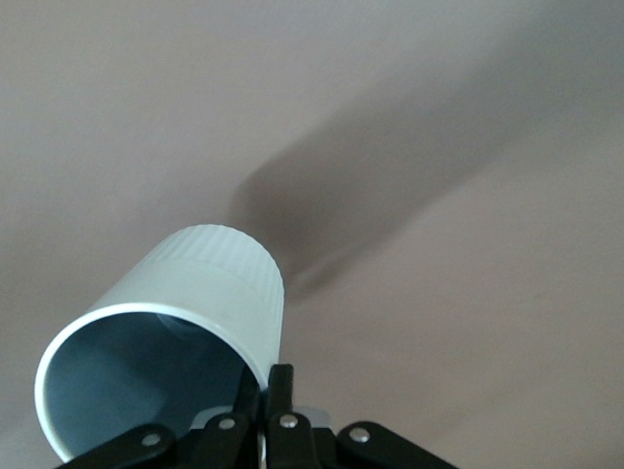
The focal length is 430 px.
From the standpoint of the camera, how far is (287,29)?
0.820 ft

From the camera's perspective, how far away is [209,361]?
224 mm

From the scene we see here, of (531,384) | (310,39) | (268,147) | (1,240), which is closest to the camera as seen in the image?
(310,39)

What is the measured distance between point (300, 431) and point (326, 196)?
0.19m

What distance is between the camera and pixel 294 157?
27.5cm

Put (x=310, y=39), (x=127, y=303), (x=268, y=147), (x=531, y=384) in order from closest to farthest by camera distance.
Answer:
(x=127, y=303) < (x=310, y=39) < (x=268, y=147) < (x=531, y=384)

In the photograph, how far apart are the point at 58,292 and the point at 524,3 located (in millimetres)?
360

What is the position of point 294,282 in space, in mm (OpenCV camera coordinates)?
(-13, 34, 305)

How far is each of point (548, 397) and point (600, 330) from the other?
64 mm

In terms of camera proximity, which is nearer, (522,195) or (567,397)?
(522,195)

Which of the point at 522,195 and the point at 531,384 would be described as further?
the point at 531,384

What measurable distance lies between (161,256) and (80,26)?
0.571 ft

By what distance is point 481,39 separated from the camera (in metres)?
0.25

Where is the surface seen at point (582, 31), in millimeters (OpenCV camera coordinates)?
(152, -114, 244)

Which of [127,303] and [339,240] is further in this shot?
[339,240]

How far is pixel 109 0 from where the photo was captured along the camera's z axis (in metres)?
0.24

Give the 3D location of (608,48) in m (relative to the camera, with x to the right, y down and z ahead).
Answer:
(0.168, -0.106, 0.247)

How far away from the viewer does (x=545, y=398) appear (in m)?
0.33

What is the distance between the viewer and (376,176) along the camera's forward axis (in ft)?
0.91

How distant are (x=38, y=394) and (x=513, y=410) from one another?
32.3 cm

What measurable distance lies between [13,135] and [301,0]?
0.674 ft

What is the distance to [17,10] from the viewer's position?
0.814ft

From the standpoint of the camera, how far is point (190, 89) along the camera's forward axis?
0.26 m
